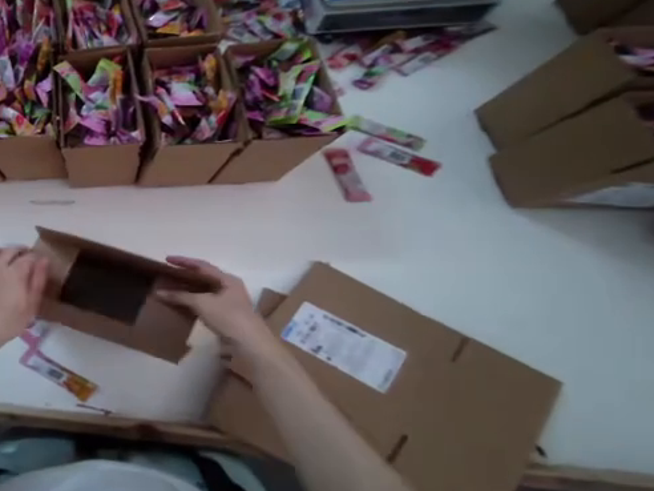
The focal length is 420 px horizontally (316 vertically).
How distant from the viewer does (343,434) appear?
1.230ft

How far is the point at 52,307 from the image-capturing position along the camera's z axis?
38.4cm

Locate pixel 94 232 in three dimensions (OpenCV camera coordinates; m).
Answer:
(-0.305, -0.011, 0.601)

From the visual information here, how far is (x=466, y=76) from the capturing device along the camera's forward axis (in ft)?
3.078

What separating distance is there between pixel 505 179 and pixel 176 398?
0.643 metres

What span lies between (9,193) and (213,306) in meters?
0.426

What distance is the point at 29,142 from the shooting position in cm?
43.8

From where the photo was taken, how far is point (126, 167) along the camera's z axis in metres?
0.557

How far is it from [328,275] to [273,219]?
0.125 m

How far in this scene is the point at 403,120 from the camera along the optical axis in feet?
2.837

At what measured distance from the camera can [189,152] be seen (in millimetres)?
546

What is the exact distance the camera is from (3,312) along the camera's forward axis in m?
0.304

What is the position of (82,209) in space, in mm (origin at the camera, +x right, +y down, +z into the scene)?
(-331, -61, 607)

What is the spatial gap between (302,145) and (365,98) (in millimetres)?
324

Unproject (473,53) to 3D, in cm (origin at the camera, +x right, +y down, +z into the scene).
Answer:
(23.3, -44.0, 95.4)

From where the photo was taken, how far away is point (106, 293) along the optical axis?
545 millimetres
